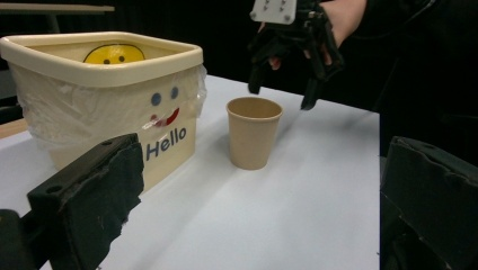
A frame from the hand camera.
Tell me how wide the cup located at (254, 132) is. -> I'd estimate 2.3 in.
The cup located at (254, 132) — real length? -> I make the cup located at (254, 132) about 4.0 in.
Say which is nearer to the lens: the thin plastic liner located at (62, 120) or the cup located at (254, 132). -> It's the thin plastic liner.
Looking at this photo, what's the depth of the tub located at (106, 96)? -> Approximately 8.2 in.
